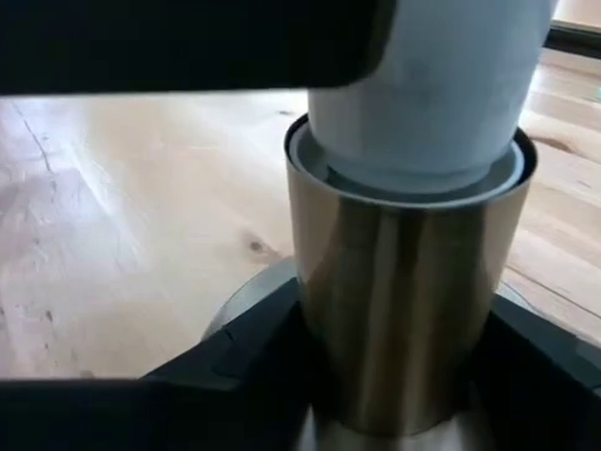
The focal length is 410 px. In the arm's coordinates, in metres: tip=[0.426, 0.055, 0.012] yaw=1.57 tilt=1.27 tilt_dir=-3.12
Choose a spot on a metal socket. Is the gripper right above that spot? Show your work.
Metal socket: at (401, 288)
Going straight down, the gripper lands at: (390, 355)
Gap right in the image ~ -0.001 m
Gap up in the image ~ -0.030 m, after correcting for the viewing angle (in raw pixels, the point is above the landing spot)
Image right, in the arm's axes = (cos(yaw), sin(yaw)) = (cos(1.57), sin(1.57)) = (0.001, 1.000)
Image up, in the arm's axes = (-sin(yaw), cos(yaw)) = (-1.000, 0.001)
Move = gap right * image right + gap up * image up = -0.001 * (0.001, 1.000) + (-0.030) * (-1.000, 0.001) = (0.030, -0.001) m
New position = tip + move = (0.426, 0.055) + (0.030, -0.001) = (0.456, 0.054) m
Length of the move = sqrt(0.030**2 + (-0.001)**2) = 0.030 m
Lined up (within 0.02 m)? 0.030 >= 0.02, so no
